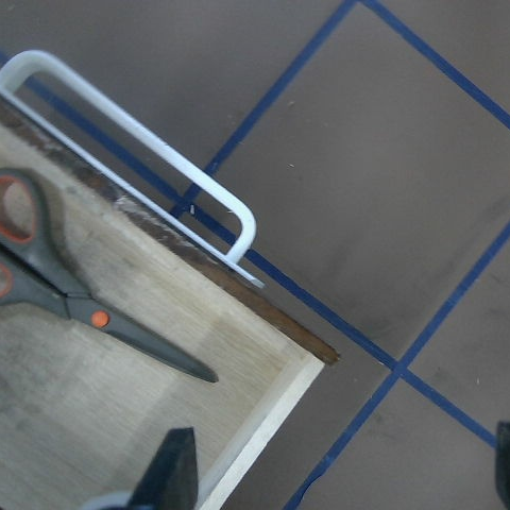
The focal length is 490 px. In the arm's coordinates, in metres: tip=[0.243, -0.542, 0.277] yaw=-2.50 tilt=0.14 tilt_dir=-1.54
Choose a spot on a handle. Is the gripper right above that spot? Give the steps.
Handle: at (29, 63)
Where the gripper would land: (313, 363)
Gap right in the image ≈ -0.152 m
Gap up in the image ≈ 0.168 m
Image right, in the arm's axes = (cos(yaw), sin(yaw)) = (cos(-2.50), sin(-2.50)) = (-0.801, -0.598)
Image up, in the arm's axes = (-sin(yaw), cos(yaw)) = (0.598, -0.801)
Move = gap right × image right + gap up × image up = -0.152 × (-0.801, -0.598) + 0.168 × (0.598, -0.801) = (0.222, -0.044) m
New position = tip + move = (0.243, -0.542) + (0.222, -0.044) = (0.465, -0.586) m
Length of the move = √(0.222² + (-0.044)²) = 0.226 m
Lined up (within 0.02 m)? 0.226 ≥ 0.02, so no
